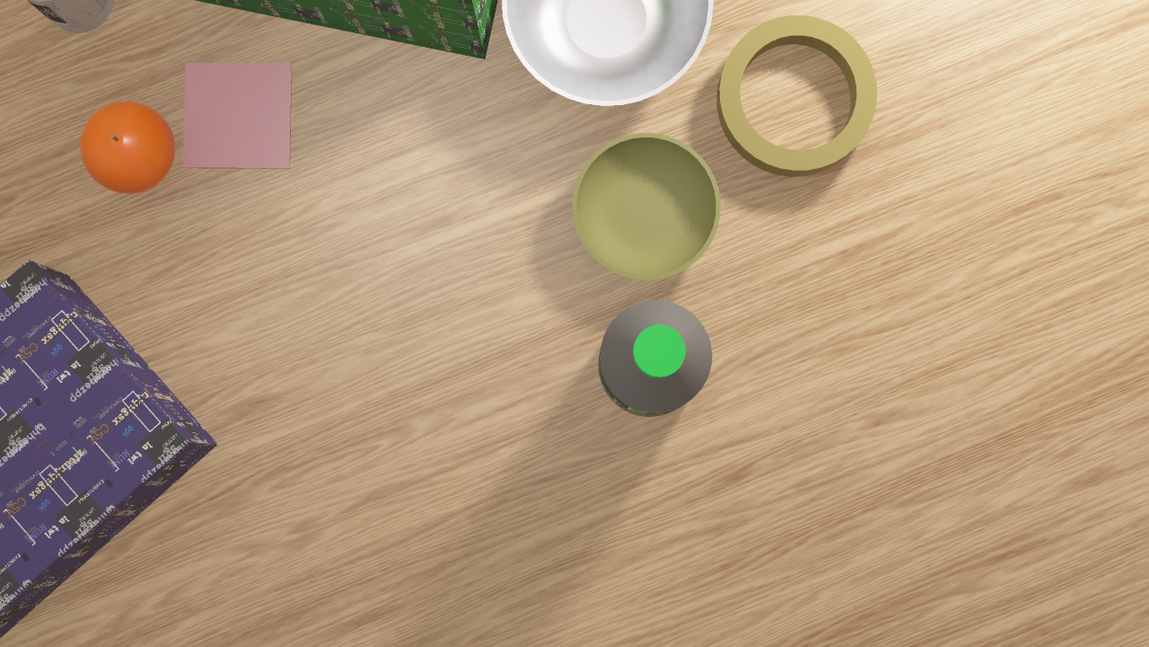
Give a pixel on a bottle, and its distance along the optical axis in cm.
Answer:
[654,358], 98.0 cm

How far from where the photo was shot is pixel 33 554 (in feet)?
3.35

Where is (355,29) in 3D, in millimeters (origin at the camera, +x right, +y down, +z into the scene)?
(-144, -194, 1124)

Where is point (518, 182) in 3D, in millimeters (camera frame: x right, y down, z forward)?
(-37, -93, 1128)

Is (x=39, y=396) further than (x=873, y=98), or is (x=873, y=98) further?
(x=873, y=98)

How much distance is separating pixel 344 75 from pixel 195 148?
110mm

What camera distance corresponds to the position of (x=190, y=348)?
1.12 meters

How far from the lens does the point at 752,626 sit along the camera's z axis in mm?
1102

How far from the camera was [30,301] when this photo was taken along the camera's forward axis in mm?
1036

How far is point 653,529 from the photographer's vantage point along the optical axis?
110.8 centimetres

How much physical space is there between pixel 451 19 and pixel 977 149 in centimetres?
36.0

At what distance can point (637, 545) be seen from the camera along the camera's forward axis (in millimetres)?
1107

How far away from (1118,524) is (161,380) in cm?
63.2

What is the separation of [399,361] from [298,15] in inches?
9.32

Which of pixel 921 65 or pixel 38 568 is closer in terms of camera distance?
pixel 38 568

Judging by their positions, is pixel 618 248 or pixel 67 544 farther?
pixel 618 248

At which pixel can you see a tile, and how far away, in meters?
(237, 115), 1.130 meters

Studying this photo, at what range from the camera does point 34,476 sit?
40.42 inches

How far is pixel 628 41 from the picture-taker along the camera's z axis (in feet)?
3.71
